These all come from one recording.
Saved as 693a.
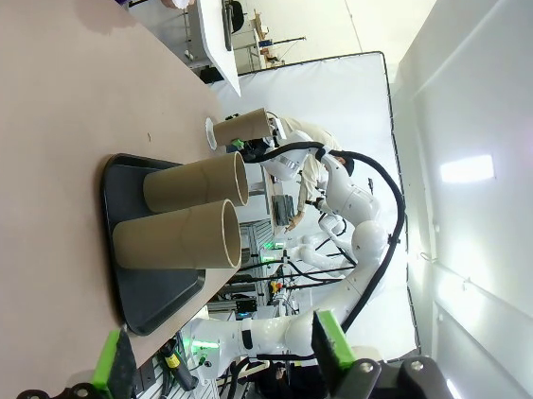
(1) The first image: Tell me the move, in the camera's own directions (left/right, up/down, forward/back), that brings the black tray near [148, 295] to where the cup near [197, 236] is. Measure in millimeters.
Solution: right by 86, up by 106, back by 124
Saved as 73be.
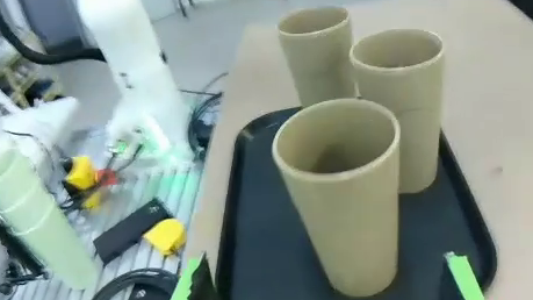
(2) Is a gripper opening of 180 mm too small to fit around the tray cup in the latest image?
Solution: No.
